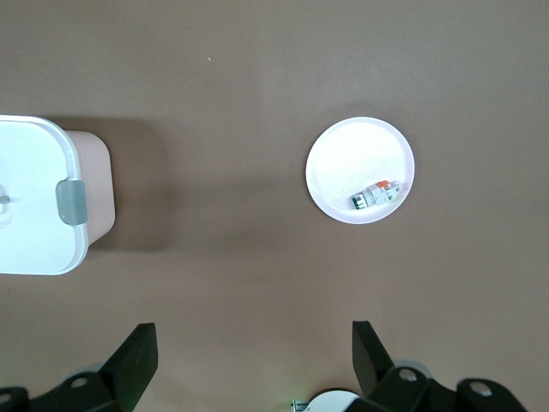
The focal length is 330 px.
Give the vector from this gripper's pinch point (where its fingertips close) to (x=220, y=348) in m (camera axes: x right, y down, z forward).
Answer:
(-0.105, 0.234, 0.527)

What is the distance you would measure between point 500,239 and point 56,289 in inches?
34.61

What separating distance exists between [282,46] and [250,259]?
38.3 cm

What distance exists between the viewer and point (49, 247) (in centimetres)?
49.1

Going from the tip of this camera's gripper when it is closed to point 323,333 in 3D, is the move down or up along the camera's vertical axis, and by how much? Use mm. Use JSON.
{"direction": "down", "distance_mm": 194}

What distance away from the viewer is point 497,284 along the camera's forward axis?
617 mm

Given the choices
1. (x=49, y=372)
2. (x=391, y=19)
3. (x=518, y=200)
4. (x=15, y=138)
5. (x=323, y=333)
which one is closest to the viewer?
(x=15, y=138)

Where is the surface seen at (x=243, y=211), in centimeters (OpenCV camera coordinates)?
(-6.2, 0.8, 61.9)

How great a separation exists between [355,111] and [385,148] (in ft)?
0.268

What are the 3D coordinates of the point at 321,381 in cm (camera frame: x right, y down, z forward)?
(9.4, 36.6, 69.3)

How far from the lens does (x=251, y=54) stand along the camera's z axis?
1.820ft

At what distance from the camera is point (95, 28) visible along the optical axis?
56.3 centimetres

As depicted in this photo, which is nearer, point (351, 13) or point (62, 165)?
point (62, 165)

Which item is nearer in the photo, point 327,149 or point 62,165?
point 62,165

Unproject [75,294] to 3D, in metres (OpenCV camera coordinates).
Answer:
(-0.419, 0.183, 0.687)

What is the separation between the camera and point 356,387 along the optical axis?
0.691m

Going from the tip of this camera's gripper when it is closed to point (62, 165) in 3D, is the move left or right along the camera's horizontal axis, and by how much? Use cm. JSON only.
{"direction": "left", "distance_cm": 28.9}

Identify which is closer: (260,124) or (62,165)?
(62,165)

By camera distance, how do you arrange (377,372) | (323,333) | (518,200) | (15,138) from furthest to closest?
(323,333)
(518,200)
(15,138)
(377,372)

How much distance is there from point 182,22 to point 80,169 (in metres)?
0.294

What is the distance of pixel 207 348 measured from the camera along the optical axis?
69.3 cm

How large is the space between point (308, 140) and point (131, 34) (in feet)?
1.153

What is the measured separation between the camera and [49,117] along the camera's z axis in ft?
1.980

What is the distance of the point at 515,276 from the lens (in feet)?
2.004

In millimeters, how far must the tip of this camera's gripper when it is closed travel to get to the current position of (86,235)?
434

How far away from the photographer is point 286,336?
67.3 cm

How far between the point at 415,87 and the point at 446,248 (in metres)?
0.292
